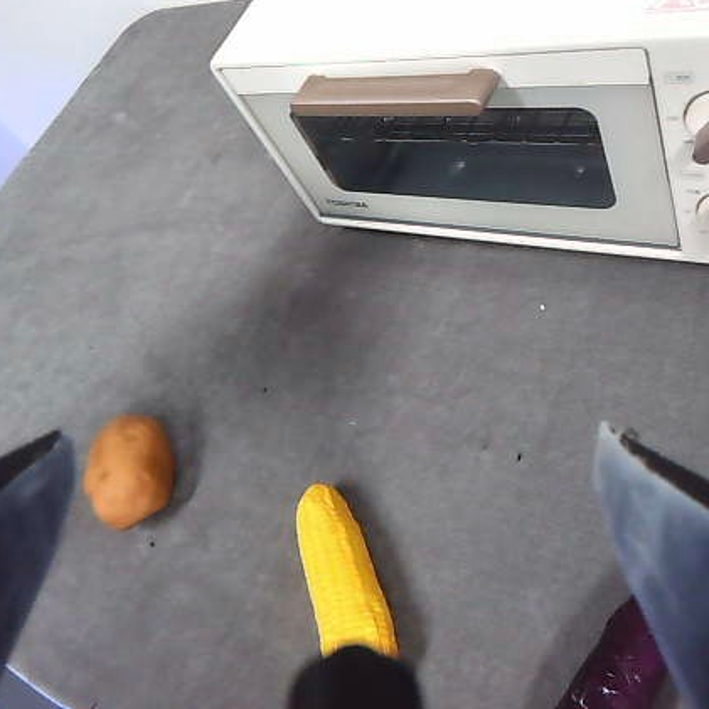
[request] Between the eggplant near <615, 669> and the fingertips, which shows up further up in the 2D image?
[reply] the fingertips
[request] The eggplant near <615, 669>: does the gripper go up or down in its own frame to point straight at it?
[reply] down
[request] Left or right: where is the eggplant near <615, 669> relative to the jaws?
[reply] right
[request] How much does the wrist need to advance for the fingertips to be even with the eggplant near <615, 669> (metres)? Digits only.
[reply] 0.17
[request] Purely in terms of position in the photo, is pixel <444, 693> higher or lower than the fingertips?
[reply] lower
